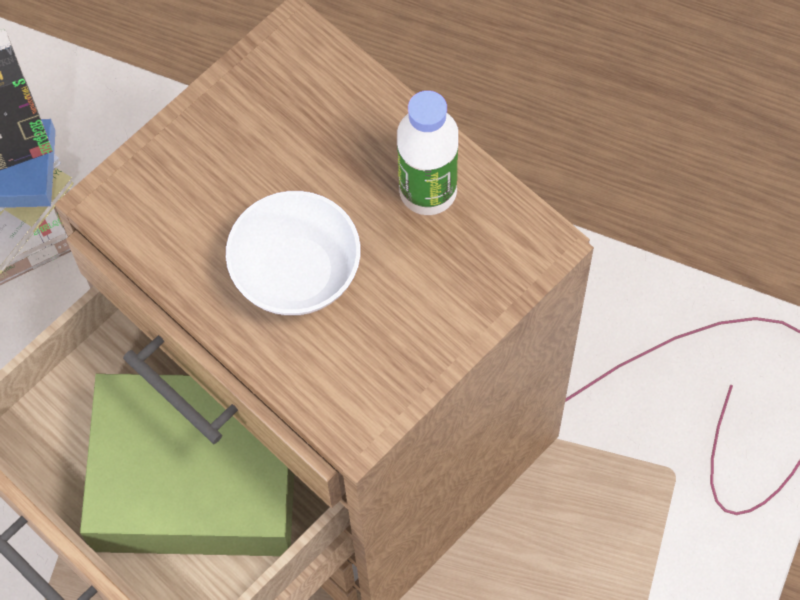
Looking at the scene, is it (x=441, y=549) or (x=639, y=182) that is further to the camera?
(x=639, y=182)

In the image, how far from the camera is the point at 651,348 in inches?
81.16

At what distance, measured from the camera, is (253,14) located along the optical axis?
306.2cm

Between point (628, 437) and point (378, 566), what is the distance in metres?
0.38

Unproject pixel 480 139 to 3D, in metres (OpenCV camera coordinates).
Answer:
(0.127, -0.252, 2.965)

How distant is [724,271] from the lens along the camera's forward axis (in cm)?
287.0

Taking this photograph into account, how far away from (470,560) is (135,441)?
47.3cm

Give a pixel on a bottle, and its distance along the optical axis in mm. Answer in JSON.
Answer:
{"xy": [427, 155], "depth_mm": 1496}

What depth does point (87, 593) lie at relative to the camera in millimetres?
1618

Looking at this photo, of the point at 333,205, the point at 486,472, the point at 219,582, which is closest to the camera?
the point at 333,205

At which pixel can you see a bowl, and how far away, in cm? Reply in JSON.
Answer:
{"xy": [293, 253], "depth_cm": 157.5}

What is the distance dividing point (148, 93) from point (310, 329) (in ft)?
2.41

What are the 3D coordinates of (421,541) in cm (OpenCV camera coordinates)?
(2.1, 23.6, 184.6)

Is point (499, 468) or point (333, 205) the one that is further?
point (499, 468)

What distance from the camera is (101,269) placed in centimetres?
159.6

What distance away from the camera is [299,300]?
1.56 m

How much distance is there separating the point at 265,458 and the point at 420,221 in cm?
24.9

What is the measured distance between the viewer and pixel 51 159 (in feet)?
6.88

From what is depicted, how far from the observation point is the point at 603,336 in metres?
2.07
